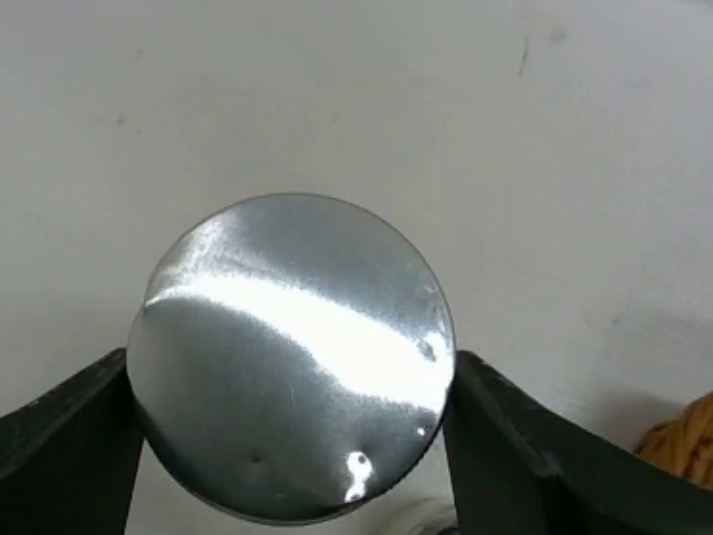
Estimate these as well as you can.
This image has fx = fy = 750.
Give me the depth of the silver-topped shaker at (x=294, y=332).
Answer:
13.1 centimetres
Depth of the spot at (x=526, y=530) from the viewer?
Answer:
9.0 centimetres
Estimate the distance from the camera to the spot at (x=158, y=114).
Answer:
36.1 centimetres
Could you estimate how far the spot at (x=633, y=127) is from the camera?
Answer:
36.7 centimetres
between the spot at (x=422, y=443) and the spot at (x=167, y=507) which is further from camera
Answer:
the spot at (x=167, y=507)
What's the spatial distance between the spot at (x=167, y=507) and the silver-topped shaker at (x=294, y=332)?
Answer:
21.1 centimetres
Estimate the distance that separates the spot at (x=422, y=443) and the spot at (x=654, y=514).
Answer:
6.4 centimetres
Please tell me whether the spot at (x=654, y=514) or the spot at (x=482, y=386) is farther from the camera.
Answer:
the spot at (x=482, y=386)
